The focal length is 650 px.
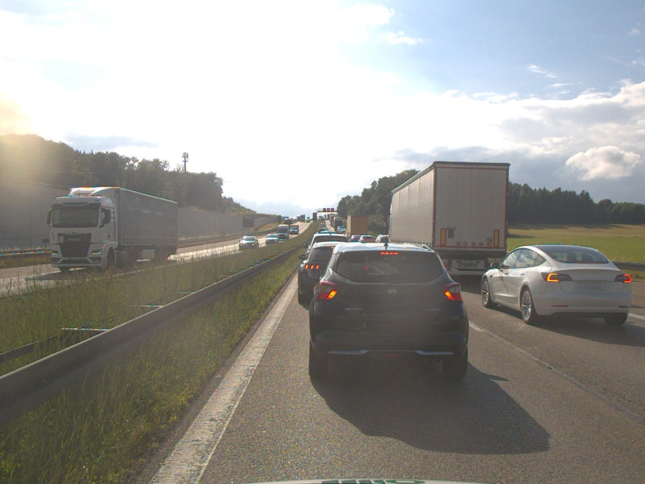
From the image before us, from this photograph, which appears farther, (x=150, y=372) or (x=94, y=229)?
(x=94, y=229)

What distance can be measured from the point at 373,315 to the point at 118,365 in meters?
2.41

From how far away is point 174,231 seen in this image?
151ft

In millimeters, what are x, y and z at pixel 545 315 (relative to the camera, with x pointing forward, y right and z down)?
(11657, 4020, 1261)

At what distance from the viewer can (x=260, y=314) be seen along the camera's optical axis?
41.9 feet

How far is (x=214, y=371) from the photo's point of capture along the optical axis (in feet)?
24.8

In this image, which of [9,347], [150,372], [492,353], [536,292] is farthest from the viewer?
[536,292]

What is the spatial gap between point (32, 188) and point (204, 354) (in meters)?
53.9

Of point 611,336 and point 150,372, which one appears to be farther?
point 611,336

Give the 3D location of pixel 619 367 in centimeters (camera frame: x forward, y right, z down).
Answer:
(789, 364, 147)

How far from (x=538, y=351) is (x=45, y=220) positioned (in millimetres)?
57024

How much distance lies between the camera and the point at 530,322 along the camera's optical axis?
12.1m

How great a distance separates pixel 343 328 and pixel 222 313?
333 cm

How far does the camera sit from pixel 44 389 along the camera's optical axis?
428 cm

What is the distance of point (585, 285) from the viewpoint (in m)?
11.3

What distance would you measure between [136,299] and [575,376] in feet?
16.9

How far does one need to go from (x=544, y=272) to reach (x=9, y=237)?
162 ft

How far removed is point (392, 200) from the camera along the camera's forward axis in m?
35.4

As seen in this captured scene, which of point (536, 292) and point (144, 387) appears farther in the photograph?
point (536, 292)

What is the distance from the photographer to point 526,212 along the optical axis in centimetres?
2186

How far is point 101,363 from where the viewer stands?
523 centimetres

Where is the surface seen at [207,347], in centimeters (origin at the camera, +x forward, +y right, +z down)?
(811, -142, 124)

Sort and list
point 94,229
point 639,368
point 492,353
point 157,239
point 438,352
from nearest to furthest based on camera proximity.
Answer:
point 438,352 → point 639,368 → point 492,353 → point 94,229 → point 157,239
